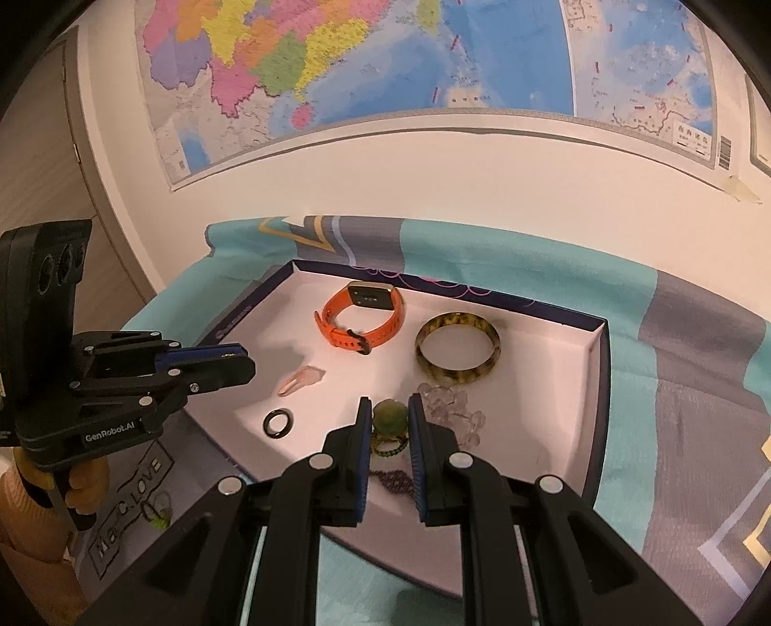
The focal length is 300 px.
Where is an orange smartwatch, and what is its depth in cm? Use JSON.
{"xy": [381, 296], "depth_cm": 24.4}
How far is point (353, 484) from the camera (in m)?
0.074
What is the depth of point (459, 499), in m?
0.068
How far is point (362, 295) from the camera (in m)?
0.252
